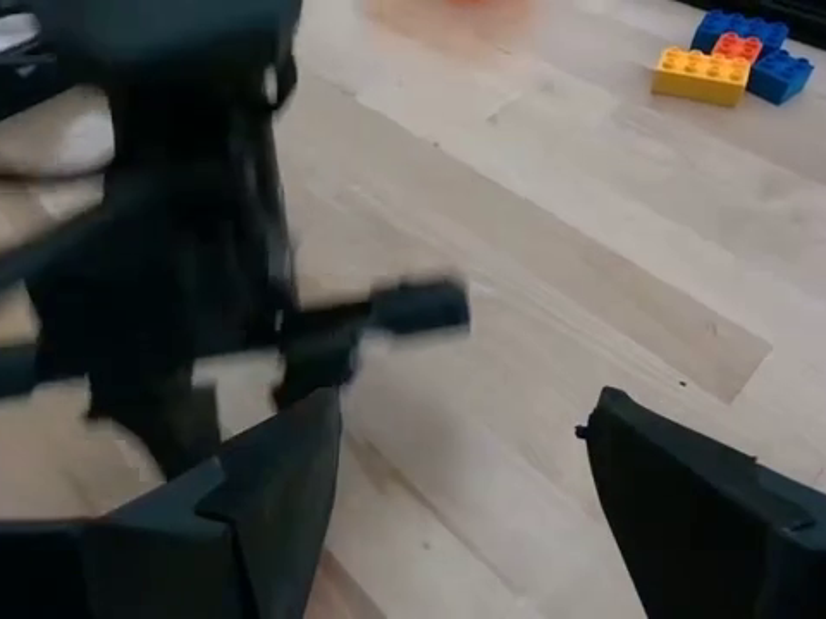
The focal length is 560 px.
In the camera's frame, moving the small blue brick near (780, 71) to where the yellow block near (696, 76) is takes 6 centimeters to the left, 0 centimeters down and 0 centimeters forward.
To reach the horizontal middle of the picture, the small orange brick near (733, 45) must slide left.
